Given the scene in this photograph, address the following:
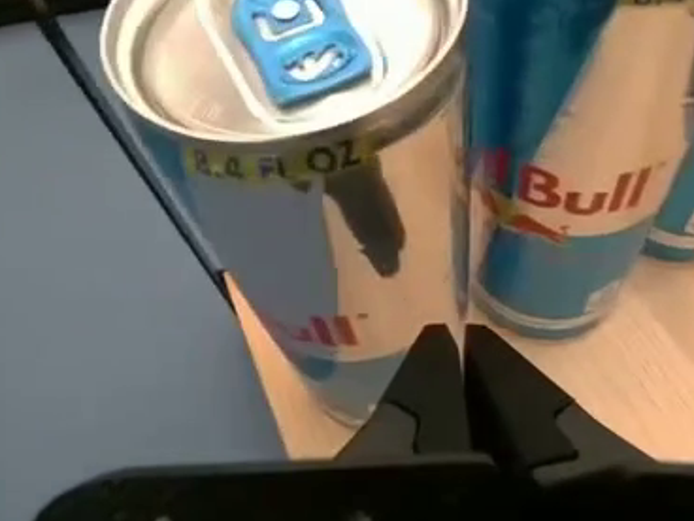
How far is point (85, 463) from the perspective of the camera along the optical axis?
0.804 feet

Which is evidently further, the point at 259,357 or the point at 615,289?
the point at 259,357

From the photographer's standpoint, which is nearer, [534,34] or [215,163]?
[215,163]

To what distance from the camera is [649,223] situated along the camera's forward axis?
146 mm

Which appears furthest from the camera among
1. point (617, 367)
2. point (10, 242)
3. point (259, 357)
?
point (10, 242)

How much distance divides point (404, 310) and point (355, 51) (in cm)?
4.9

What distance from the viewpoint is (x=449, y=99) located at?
0.08m

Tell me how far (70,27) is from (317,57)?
0.37 metres

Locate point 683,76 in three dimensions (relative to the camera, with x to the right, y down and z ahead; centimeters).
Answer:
(5.9, -3.2, 10.1)

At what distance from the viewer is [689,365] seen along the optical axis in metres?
0.18

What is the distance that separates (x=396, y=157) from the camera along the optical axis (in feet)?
0.27

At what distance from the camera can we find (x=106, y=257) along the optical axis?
0.30m

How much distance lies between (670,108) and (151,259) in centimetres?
23.8

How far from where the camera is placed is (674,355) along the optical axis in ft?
0.59

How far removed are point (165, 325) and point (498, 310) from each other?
5.96 inches

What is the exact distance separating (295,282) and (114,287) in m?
0.21

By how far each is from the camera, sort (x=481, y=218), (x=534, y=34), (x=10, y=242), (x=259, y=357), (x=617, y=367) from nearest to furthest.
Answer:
(x=534, y=34) < (x=481, y=218) < (x=617, y=367) < (x=259, y=357) < (x=10, y=242)

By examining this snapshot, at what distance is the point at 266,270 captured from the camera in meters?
0.10

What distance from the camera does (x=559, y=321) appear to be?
0.18 metres

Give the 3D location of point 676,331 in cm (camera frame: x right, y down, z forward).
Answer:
(10.4, 2.2, 18.5)

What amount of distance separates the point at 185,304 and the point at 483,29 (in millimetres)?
201

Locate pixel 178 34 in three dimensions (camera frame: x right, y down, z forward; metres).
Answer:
(-0.024, -0.032, 0.089)

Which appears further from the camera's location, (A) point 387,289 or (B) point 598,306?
(B) point 598,306
